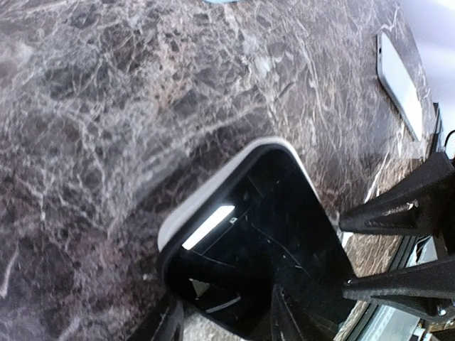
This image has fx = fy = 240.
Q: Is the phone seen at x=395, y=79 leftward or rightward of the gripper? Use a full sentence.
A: The lateral correction needed for the phone seen at x=395, y=79 is to the right.
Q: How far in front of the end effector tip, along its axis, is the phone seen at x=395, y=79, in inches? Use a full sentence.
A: The remaining forward travel before the fingers are even with the phone seen at x=395, y=79 is 6.4 inches.
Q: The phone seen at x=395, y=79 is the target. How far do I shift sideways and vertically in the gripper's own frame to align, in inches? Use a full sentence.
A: The sideways and vertical offset from the gripper's axis to the phone seen at x=395, y=79 is 7.2 inches right and 3.7 inches up.
